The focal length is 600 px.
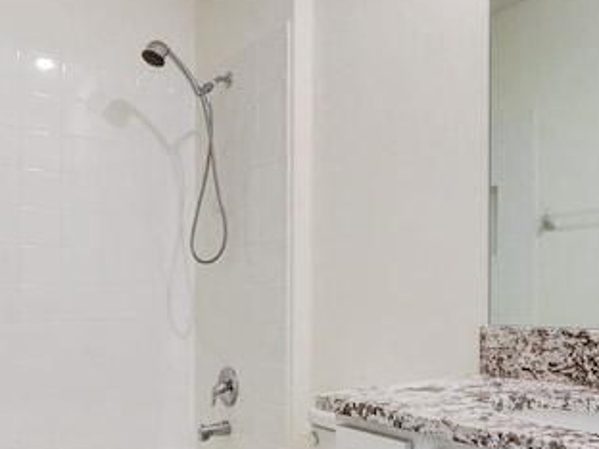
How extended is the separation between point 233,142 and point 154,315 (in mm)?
778

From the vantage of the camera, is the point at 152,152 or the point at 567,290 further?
the point at 152,152

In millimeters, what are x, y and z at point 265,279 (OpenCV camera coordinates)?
(-115, 199, 2116)

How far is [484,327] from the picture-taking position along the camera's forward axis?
137 centimetres

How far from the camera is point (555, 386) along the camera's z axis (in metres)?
1.13

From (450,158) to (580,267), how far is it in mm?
445

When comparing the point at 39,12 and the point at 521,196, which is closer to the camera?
the point at 521,196

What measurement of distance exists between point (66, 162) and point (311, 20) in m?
1.07

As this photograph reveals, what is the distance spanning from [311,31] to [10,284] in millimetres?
1389

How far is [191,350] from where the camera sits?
2.54m

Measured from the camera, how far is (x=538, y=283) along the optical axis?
1.31 m

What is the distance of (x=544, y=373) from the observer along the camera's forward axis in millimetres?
1219

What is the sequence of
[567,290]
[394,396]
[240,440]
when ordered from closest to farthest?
1. [394,396]
2. [567,290]
3. [240,440]

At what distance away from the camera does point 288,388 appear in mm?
1955

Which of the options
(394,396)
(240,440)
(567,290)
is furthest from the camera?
(240,440)

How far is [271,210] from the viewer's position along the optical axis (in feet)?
6.92

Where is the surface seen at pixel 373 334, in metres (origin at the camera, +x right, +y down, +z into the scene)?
(0.22, 0.33, 1.73)

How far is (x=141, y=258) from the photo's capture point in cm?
247

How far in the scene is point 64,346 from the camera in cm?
227

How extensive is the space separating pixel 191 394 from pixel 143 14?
1.60 metres

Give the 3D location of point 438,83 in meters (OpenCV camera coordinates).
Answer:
(0.37, -0.37, 1.58)

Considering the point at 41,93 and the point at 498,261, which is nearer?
the point at 498,261

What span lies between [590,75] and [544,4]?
0.70 feet
